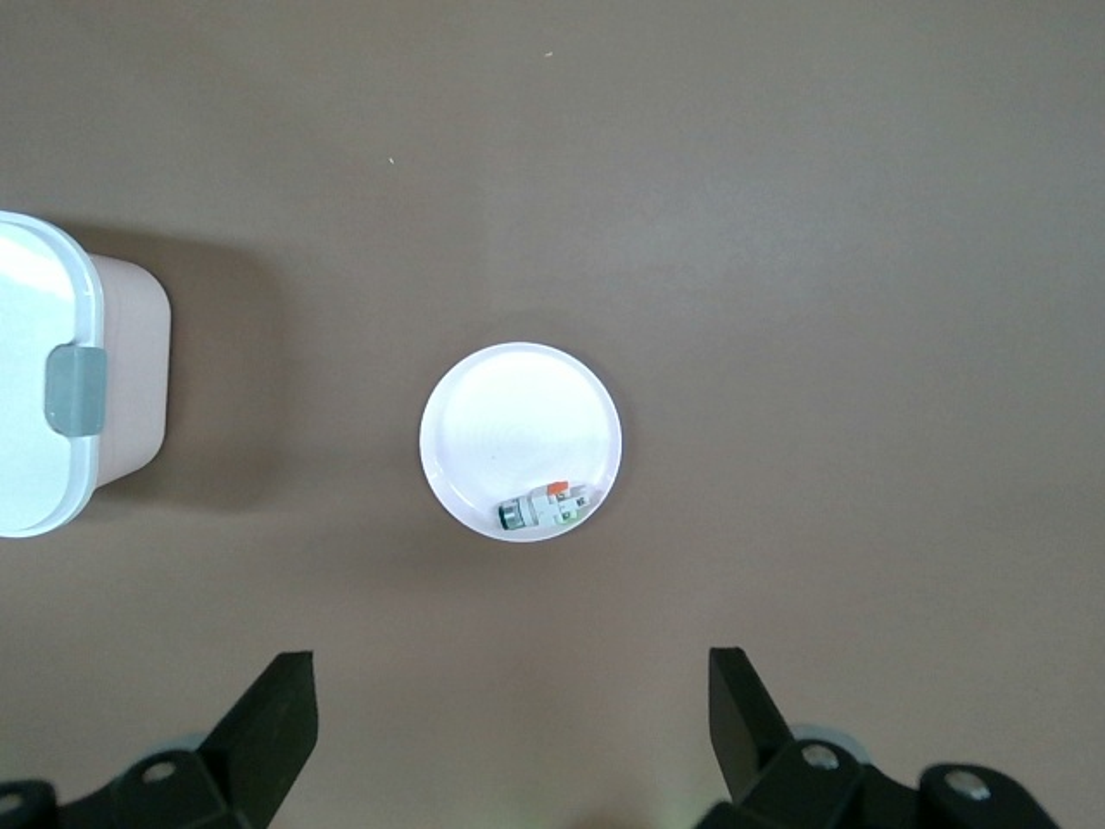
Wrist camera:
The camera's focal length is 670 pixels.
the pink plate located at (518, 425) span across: 19cm
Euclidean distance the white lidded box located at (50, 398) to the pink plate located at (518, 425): 36cm
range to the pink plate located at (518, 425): 62cm
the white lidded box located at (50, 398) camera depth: 47cm
